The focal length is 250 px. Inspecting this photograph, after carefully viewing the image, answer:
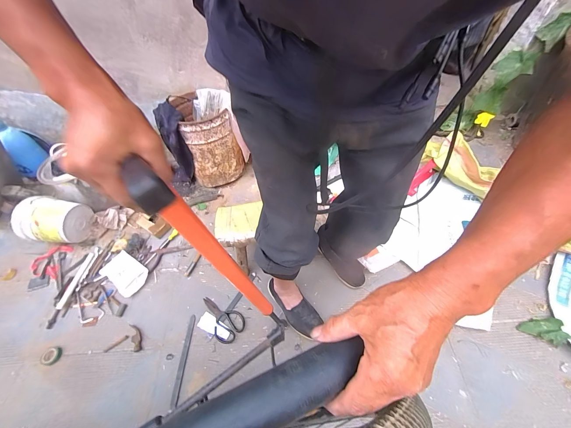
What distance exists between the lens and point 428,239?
102.9 centimetres

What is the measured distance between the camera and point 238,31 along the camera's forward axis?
1.095 ft

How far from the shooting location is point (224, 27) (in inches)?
13.12

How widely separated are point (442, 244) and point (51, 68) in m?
1.206

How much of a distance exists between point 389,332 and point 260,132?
1.119 ft

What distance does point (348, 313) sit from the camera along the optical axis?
0.756ft

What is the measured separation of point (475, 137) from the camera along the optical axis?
1.398m

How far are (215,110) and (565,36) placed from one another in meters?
1.522

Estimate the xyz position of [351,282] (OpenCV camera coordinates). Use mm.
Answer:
(254, 264, 952)

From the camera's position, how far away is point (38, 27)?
0.200 meters

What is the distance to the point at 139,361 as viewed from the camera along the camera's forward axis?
0.823 meters

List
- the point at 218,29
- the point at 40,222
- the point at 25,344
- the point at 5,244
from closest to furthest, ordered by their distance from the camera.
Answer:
1. the point at 218,29
2. the point at 25,344
3. the point at 40,222
4. the point at 5,244

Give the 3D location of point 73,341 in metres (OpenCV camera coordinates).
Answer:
(-0.745, 0.447, 0.869)

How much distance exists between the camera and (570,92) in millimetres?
198

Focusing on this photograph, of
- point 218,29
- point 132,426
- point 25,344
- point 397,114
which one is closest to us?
point 218,29

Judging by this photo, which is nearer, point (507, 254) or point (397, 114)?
point (507, 254)

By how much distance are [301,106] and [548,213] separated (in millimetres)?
295

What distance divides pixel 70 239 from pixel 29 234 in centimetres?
12.9

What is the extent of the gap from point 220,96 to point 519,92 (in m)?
1.548

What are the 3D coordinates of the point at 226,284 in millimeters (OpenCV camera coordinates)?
(-235, 279, 980)

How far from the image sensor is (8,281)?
99.3cm

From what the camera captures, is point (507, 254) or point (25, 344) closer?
point (507, 254)

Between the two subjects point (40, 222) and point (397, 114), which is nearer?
point (397, 114)
